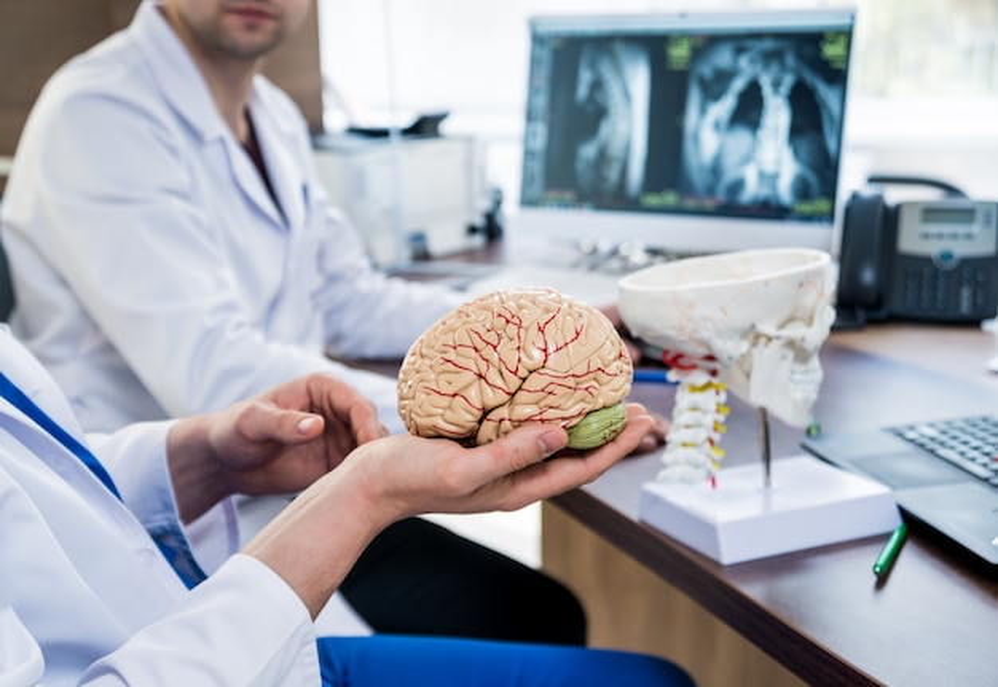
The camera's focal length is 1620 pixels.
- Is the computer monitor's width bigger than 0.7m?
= nope
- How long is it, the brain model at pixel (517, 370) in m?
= 0.18
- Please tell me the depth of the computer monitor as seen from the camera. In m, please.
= 2.27
